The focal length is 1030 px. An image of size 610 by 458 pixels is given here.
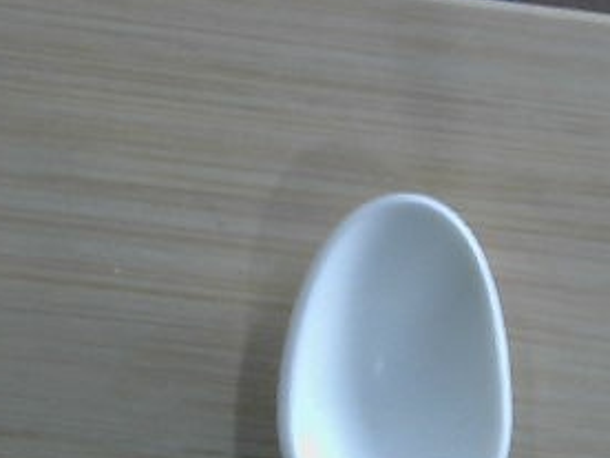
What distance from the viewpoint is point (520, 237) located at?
15.6 cm

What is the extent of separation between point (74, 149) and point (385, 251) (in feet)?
0.161

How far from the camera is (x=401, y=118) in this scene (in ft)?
0.510

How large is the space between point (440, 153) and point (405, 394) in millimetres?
36

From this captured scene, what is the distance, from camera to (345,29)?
6.11 inches

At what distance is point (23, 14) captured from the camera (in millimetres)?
155

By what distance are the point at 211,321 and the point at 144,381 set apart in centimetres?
1.3

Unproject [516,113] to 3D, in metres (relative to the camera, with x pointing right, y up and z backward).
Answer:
(0.032, 0.018, -0.155)

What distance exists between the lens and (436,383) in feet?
0.492

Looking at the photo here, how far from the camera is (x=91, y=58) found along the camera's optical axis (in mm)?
155

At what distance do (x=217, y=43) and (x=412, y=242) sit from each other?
0.042 metres

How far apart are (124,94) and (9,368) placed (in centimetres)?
4.4

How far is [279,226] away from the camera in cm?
15.5

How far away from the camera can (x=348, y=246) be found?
0.150 meters

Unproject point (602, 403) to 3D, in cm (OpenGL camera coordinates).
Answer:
(4.5, -2.6, -15.6)

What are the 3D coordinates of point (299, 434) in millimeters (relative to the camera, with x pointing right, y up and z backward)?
(-1, -29, -148)

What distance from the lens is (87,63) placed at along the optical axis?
0.508 feet

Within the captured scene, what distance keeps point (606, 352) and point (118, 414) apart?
74mm
